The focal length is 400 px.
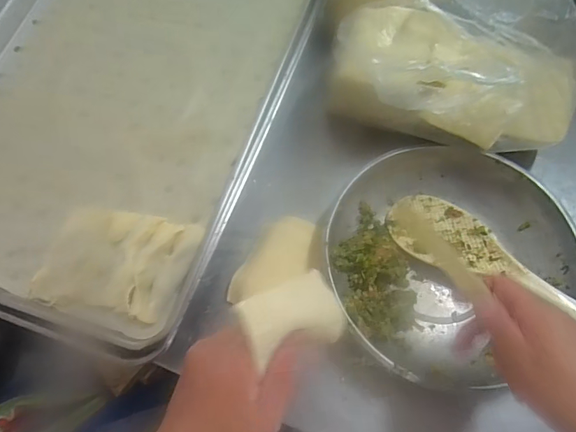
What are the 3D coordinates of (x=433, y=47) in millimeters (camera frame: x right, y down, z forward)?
(155, -180, 424)

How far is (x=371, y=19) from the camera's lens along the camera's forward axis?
0.440m

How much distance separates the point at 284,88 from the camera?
19.42 inches

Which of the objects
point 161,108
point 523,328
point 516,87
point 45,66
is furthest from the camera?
point 45,66

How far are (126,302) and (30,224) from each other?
7.19 inches

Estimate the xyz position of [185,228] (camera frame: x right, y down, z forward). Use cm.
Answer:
(-10.5, 1.3, 41.3)

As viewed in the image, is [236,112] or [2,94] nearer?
[236,112]

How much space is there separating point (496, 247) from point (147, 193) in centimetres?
38.0

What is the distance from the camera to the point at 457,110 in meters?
0.394

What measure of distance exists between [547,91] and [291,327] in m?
0.360

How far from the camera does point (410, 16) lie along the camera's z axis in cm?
43.9

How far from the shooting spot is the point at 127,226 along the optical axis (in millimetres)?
425

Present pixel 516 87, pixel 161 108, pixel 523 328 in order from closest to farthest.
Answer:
pixel 523 328 < pixel 516 87 < pixel 161 108

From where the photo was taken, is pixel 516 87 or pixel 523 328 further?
pixel 516 87

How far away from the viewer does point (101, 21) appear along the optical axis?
1.903 ft

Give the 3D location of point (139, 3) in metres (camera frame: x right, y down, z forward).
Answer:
(-0.216, -0.308, 0.588)

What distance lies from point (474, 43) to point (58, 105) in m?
0.509

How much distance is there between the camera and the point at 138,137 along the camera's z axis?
0.496 m

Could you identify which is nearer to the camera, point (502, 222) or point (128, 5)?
point (502, 222)

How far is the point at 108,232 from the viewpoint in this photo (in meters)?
0.423

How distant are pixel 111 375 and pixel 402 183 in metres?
0.439

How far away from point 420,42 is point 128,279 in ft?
1.269

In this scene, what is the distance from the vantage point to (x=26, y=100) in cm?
54.0
